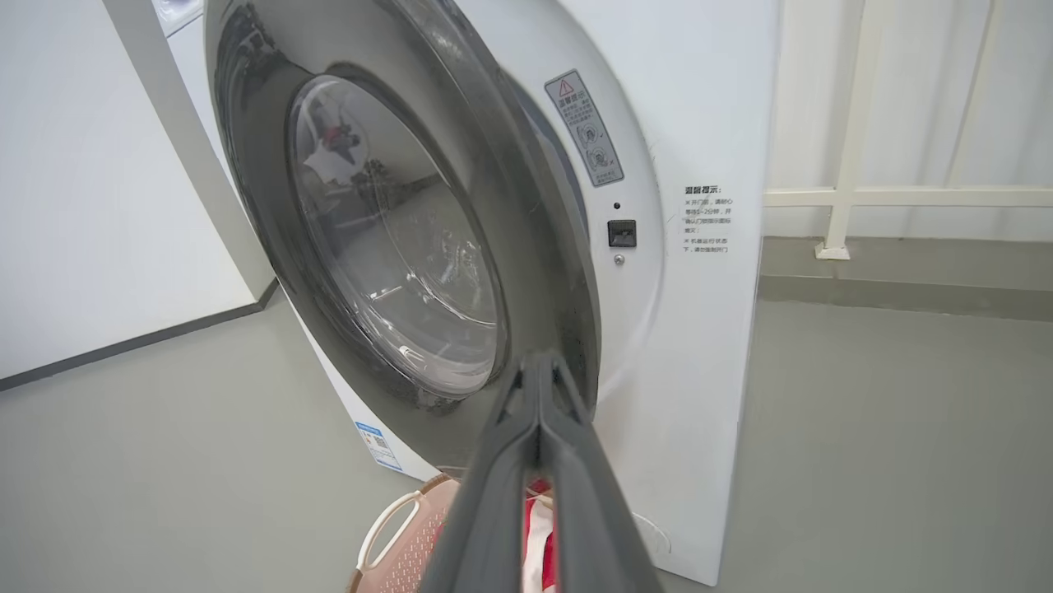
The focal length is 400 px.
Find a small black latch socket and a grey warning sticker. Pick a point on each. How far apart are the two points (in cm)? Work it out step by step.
Small black latch socket: pixel (621, 234), depth ≈ 33.5 cm
Grey warning sticker: pixel (584, 127), depth ≈ 30.4 cm
Difference in the image plane ≈ 8.2 cm
Depth difference = 33.5 − 30.4 = 3.1 cm
Straight-line distance = √(difference in the image plane² + depth difference²) = √(8.2² + 3.1²) = 8.8 cm
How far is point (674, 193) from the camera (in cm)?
28.1
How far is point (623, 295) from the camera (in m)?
0.363
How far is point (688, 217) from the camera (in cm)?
28.4
